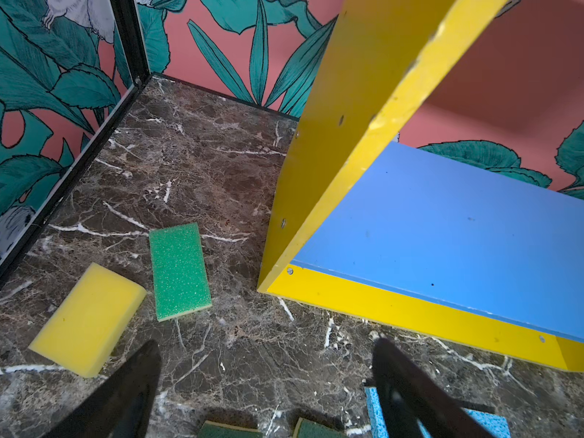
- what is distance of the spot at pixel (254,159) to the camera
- 0.467 meters.
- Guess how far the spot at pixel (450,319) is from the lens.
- 0.421 meters.
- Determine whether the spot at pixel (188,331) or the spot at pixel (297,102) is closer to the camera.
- The spot at pixel (188,331).
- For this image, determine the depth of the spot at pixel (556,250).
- 0.350 meters.
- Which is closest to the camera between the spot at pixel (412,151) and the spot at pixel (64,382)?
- The spot at pixel (64,382).
